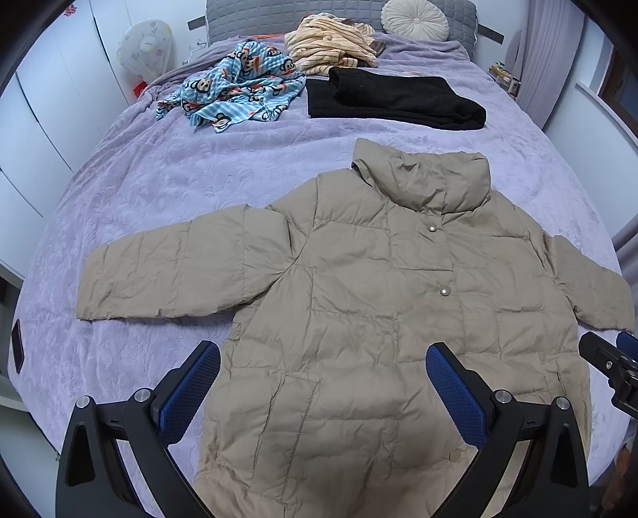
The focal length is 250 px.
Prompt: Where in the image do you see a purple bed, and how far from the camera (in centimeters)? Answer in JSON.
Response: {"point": [168, 191], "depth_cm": 41.1}

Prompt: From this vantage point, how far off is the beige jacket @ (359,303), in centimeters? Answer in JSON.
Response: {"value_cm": 28.7}

